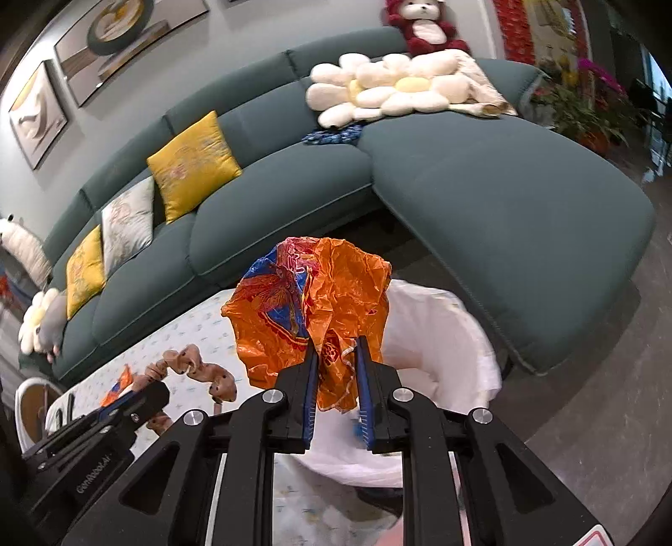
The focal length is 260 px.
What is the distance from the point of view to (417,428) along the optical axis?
0.200ft

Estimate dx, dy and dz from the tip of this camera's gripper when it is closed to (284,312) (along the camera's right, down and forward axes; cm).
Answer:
(-3.2, -1.9, 1.8)

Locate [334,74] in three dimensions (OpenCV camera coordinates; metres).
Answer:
(-0.018, -1.002, 0.966)

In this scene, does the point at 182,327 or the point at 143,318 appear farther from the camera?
the point at 143,318

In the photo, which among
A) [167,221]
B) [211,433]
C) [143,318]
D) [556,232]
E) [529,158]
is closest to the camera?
[211,433]

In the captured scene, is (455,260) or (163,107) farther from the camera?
(163,107)

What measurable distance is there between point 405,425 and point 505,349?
449 mm

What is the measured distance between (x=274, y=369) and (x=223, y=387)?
0.036 m

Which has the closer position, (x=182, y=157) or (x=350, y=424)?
(x=350, y=424)

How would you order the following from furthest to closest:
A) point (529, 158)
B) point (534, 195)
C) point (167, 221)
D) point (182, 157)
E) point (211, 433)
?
1. point (167, 221)
2. point (182, 157)
3. point (529, 158)
4. point (534, 195)
5. point (211, 433)

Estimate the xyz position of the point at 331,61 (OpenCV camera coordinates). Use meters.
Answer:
(-0.035, -1.160, 0.999)

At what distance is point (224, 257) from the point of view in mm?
803

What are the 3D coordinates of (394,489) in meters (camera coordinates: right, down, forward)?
(0.103, 0.377, 0.357)

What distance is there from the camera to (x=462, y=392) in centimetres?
28.8

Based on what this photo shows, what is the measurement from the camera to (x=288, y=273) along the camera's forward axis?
12.2cm

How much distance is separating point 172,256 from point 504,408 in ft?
3.898

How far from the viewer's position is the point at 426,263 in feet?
3.090

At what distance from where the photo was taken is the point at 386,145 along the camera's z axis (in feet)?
2.511

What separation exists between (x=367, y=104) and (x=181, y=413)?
1.257 meters

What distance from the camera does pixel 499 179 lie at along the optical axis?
49.1cm

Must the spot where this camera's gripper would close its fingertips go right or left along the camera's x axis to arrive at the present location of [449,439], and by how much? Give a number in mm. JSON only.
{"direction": "right", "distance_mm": 32}

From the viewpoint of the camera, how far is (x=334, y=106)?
1036 mm

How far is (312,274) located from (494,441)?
0.317 feet

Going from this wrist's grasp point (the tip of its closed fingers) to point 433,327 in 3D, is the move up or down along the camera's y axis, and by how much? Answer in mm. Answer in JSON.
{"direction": "down", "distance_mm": 25}

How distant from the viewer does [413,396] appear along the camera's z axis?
0.074 meters

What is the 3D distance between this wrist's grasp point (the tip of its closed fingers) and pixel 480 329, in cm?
20.6

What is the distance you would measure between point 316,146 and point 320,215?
0.318m
